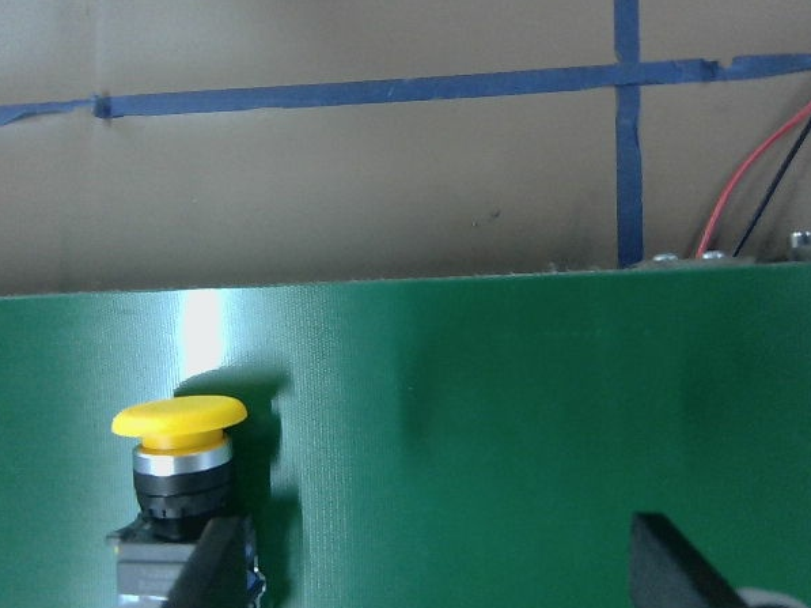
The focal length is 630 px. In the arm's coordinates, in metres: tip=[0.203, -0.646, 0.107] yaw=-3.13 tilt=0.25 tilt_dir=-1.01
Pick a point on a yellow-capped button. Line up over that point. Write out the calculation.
Yellow-capped button: at (186, 425)
Where the gripper would land: (442, 496)
Error right in the picture ≈ -0.079 m
Error up in the picture ≈ 0.025 m
Picture right, in the arm's axes = (cos(yaw), sin(yaw)) = (cos(-3.13), sin(-3.13)) = (-1.000, -0.012)
Picture up, in the arm's axes = (-sin(yaw), cos(yaw)) = (0.012, -1.000)
Move = error right × picture right + error up × picture up = -0.079 × (-1.000, -0.012) + 0.025 × (0.012, -1.000) = (0.079, -0.024) m
New position = tip + move = (0.203, -0.646) + (0.079, -0.024) = (0.282, -0.670) m
Distance to move = √(0.079² + (-0.024)²) = 0.083 m
Already lined up (within 0.02 m)? 0.083 ≥ 0.02, so no
